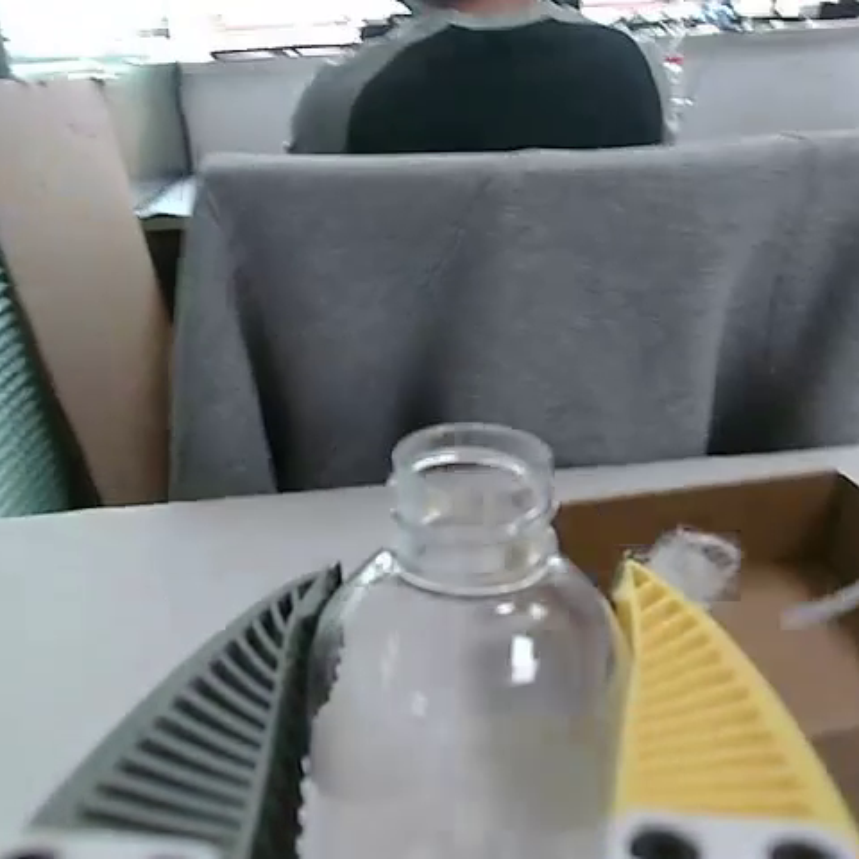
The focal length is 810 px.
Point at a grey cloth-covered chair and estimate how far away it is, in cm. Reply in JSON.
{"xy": [569, 305], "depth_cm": 47.4}
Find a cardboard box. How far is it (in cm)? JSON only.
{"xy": [802, 627], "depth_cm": 36.0}
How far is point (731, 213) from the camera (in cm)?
46.8
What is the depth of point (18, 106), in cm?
101.4
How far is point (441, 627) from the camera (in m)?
0.103
